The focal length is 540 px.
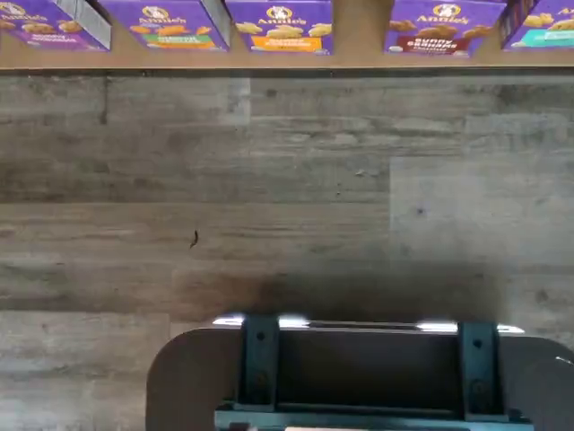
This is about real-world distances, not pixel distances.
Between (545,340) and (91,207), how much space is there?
2.535 feet

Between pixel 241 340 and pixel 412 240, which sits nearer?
pixel 241 340

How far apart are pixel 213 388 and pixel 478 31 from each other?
59.2cm

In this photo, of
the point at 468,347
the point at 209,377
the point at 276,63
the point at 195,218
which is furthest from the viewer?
the point at 195,218

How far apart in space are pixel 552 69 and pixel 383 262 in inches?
17.12

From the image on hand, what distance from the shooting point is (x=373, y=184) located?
3.103ft

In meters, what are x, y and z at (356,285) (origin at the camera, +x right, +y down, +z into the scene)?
(0.108, 0.106, 0.942)

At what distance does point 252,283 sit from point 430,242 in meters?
0.318

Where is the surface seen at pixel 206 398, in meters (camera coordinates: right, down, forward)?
(-0.100, 0.197, 0.619)

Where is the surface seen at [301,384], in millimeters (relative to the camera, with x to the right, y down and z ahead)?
(8, 179, 610)

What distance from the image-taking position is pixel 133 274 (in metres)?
0.978

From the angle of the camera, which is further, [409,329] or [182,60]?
[182,60]

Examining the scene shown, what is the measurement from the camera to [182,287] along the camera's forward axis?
3.180ft

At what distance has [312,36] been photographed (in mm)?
800

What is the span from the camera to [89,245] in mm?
988

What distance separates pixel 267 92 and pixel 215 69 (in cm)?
10.3

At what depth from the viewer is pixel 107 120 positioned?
99.4 cm

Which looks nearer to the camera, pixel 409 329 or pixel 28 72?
pixel 409 329

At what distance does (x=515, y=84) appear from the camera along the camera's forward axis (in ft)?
3.053

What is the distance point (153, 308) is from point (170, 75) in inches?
16.55

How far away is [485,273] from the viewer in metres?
0.924

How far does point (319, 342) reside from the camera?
24.03 inches

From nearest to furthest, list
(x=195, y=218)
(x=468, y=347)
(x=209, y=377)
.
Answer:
(x=468, y=347) < (x=209, y=377) < (x=195, y=218)
